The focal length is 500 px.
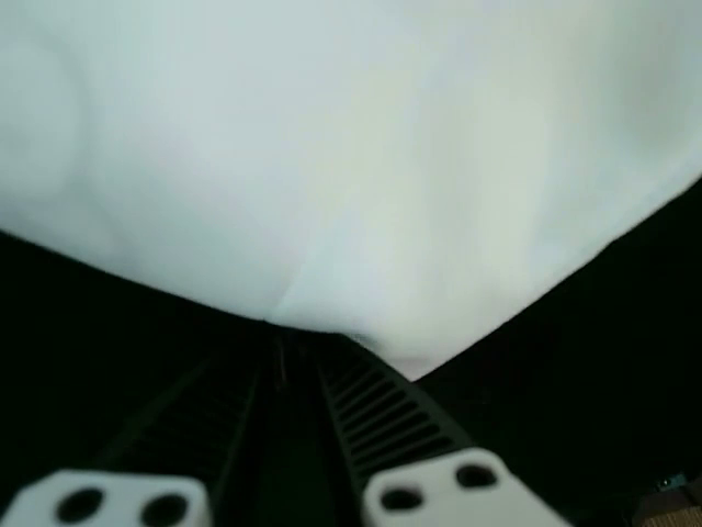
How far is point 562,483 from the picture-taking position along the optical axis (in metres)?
0.174

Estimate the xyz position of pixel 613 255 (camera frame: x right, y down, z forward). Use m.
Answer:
(0.066, 0.000, 0.120)

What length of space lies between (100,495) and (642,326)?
0.131 m

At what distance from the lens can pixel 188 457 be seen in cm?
9.4

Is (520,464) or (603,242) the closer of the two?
(603,242)

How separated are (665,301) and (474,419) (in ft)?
0.205

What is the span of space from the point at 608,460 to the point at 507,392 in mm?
52

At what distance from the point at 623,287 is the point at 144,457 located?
116 mm

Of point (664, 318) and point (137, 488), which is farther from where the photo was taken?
point (664, 318)

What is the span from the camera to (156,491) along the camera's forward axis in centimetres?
8.2

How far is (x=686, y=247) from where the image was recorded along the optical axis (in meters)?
0.118

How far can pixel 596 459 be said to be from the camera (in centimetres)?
16.6

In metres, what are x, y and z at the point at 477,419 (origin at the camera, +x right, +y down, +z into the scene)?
(0.043, 0.050, 0.154)

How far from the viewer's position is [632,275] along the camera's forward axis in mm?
123

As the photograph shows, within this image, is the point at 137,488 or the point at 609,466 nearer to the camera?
the point at 137,488

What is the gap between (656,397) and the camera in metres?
0.149

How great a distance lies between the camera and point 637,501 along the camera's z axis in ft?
0.597

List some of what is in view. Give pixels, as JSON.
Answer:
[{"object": "white shirt", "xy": [351, 144]}]
